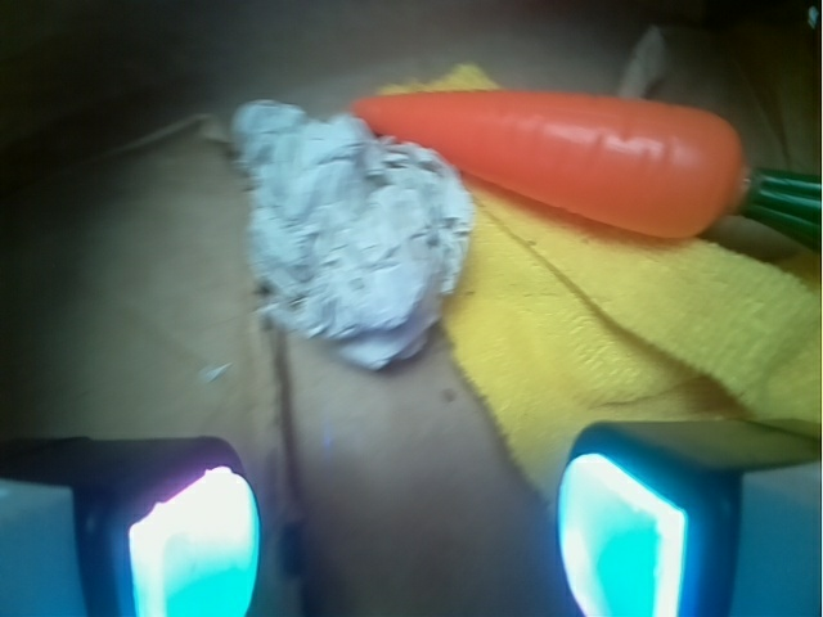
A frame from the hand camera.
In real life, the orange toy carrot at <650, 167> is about 96 mm long.
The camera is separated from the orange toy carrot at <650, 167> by 89 mm.
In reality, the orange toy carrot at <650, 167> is 25 mm wide.
